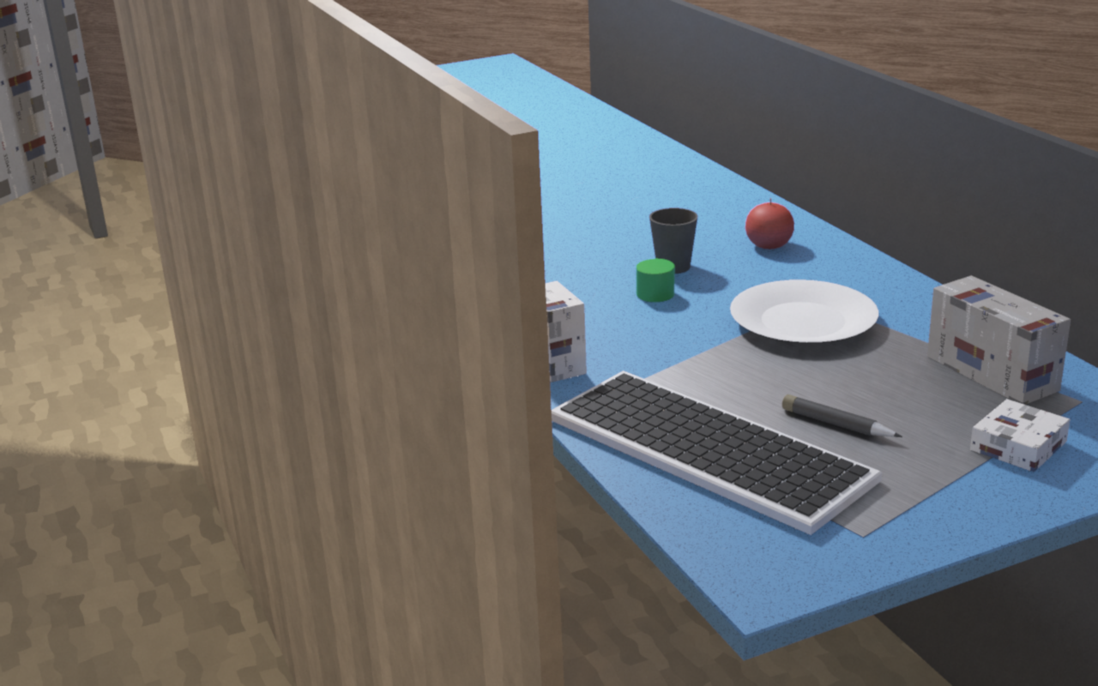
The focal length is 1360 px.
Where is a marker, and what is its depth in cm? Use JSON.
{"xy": [836, 417], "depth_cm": 152.0}
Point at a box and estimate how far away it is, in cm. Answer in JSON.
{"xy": [998, 339], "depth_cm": 155.8}
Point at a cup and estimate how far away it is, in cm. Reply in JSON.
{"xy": [674, 236], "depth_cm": 189.7}
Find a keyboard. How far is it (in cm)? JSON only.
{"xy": [719, 450], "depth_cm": 146.0}
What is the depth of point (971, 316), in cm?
158.6
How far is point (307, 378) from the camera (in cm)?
173.1
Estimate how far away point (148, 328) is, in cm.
386.4
